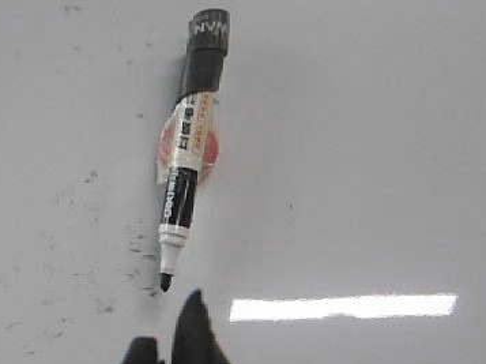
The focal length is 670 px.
What's the marker's width? Give it in cm. Just the number.
Answer:
1.7
Give me a length estimate for the marker. Give it in cm. Just the number.
Answer:
13.8
